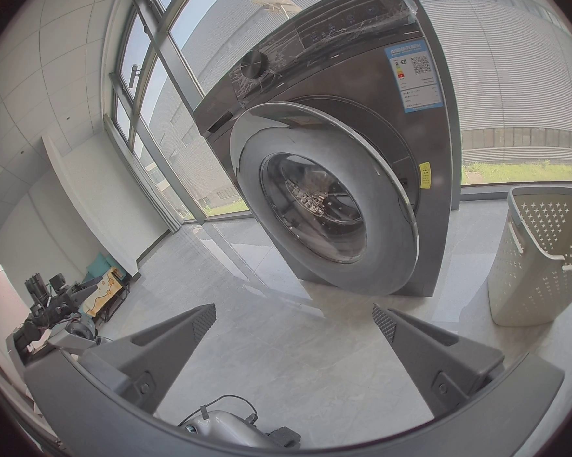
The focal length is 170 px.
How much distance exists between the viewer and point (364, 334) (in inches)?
19.45

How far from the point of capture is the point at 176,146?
1679 mm

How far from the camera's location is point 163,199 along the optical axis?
2872mm

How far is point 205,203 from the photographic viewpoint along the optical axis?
2.258 metres

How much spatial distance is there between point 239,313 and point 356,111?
0.950 metres

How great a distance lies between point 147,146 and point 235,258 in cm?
206.5

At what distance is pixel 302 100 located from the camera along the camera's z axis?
267 mm

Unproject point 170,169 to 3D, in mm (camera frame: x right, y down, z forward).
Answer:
(-1632, -816, 2038)

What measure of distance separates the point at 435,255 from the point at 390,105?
0.368 meters

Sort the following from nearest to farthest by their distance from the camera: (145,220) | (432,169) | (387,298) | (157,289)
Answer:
(432,169)
(387,298)
(157,289)
(145,220)

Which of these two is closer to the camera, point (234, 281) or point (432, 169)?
point (432, 169)

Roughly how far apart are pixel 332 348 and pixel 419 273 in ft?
1.248

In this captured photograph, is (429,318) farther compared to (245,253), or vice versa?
(245,253)

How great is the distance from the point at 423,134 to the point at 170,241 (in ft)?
11.439

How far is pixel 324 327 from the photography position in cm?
58.5

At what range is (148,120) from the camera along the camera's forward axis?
159.1 centimetres

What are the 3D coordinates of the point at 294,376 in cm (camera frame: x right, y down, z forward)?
(2.8, 52.0, 47.9)

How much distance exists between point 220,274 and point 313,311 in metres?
0.803

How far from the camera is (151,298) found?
4.652 ft

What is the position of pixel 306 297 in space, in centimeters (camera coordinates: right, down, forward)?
(8.9, 31.2, 73.1)

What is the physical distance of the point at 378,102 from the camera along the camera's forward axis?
210mm

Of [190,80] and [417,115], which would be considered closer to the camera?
[417,115]

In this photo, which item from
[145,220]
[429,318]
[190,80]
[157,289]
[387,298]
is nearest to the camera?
[429,318]
